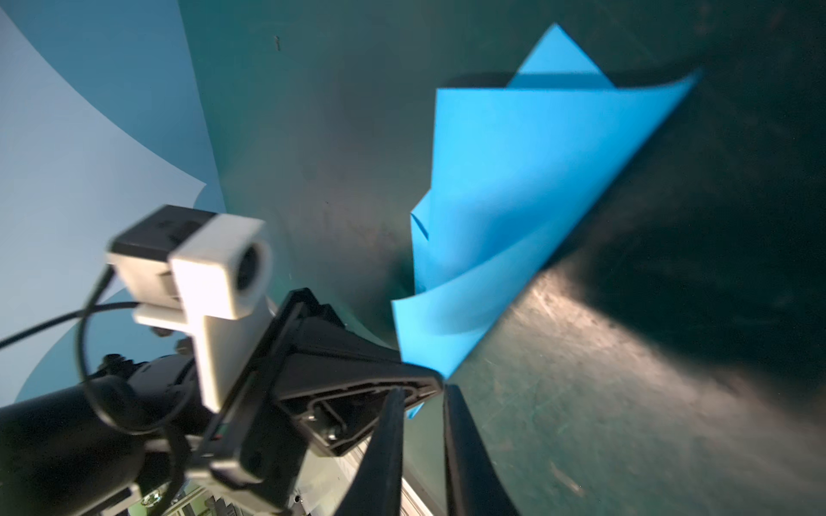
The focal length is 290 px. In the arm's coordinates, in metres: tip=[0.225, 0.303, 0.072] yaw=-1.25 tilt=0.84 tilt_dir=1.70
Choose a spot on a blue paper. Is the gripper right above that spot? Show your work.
Blue paper: at (534, 144)
Where the gripper would land: (510, 325)
Error right in the image ≈ 0.007 m
Error up in the image ≈ 0.075 m
Image right, in the arm's axes = (cos(yaw), sin(yaw)) = (cos(-1.25), sin(-1.25)) = (0.315, -0.949)
Image up, in the arm's axes = (-sin(yaw), cos(yaw)) = (0.949, 0.315)
Move = error right × image right + error up × image up = 0.007 × (0.315, -0.949) + 0.075 × (0.949, 0.315) = (0.073, 0.017) m
Goal = tip + move = (0.225, 0.303) + (0.073, 0.017) = (0.298, 0.320) m
Distance to move = √(0.073² + 0.017²) = 0.075 m
Lined up (within 0.02 m)? 0.075 ≥ 0.02, so no
